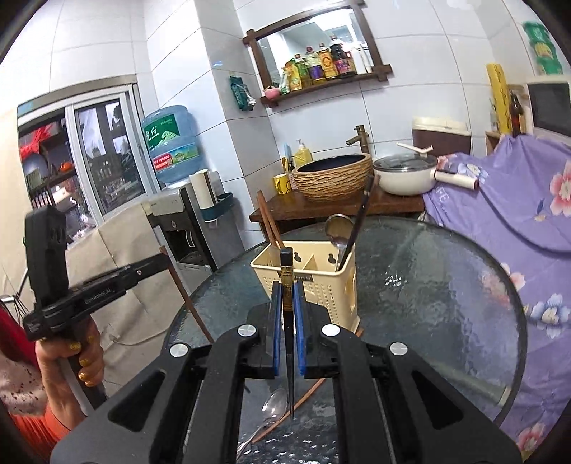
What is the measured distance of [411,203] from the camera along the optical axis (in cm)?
71.6

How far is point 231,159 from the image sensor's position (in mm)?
1041

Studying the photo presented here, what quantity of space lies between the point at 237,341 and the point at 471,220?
79.4cm

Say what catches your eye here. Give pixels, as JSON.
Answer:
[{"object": "black chopstick", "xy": [289, 338]}]

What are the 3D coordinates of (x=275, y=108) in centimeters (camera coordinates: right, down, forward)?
(-6.0, -76.1, 120.8)

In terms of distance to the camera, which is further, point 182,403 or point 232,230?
point 232,230

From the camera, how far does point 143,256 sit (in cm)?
103.2

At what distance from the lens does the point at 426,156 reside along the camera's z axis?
709 mm

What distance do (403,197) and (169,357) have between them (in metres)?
0.882

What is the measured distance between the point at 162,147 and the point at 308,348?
43.39 inches

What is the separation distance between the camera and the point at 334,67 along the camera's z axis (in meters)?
0.879

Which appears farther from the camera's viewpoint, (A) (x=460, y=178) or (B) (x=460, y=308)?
(A) (x=460, y=178)

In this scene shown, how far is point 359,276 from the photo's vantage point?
1.520 feet

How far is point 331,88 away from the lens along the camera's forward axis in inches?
40.04

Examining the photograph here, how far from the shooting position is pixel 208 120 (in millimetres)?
980

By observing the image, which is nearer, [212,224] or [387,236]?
[387,236]

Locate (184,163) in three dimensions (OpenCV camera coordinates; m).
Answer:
(-0.495, -0.334, 0.965)

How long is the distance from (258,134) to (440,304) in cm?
117.8
